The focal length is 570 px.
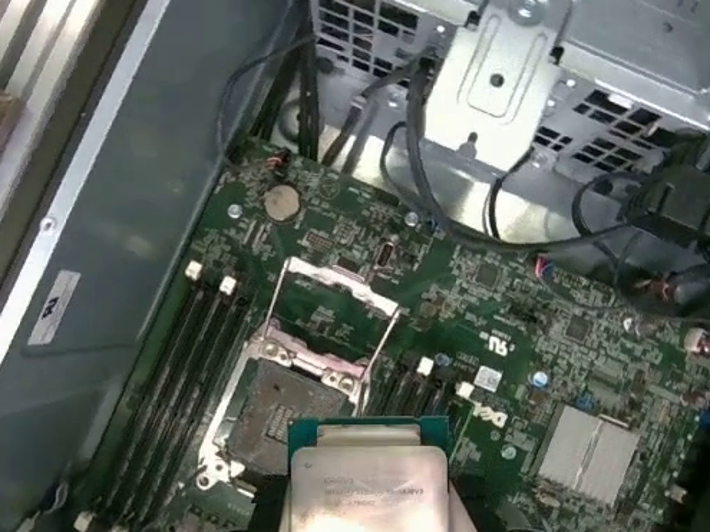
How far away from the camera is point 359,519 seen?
0.505 ft

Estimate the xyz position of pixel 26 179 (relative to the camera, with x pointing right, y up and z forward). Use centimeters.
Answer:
(-10.2, 2.7, 17.4)

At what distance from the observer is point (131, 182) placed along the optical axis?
21.9 centimetres

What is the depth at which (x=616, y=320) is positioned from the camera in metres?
0.32

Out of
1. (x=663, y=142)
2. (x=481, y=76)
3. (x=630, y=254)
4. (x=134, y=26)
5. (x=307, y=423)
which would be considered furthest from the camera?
(x=630, y=254)

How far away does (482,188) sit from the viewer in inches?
13.44

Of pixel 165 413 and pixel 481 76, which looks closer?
pixel 481 76

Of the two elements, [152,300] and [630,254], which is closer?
[152,300]

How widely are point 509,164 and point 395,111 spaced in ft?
0.39

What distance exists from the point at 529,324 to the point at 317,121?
0.17 m

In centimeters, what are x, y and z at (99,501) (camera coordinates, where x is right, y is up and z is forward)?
(-14.1, -13.0, 30.4)

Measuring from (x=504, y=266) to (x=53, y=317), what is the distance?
0.23 metres

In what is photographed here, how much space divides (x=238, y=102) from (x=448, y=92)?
0.405ft

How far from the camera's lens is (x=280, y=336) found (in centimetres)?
30.7

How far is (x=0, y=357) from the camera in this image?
0.17m

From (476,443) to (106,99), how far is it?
25.1 cm

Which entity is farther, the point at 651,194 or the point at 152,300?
the point at 152,300

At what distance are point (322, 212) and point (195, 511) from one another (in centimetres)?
18.0

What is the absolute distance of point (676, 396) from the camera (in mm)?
318

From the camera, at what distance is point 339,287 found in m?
0.32

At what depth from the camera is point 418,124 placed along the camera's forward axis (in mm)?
257

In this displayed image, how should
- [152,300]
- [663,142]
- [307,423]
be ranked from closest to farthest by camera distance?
[307,423] < [663,142] < [152,300]

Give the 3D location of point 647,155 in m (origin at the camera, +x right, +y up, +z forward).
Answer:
(0.149, 0.056, 0.295)
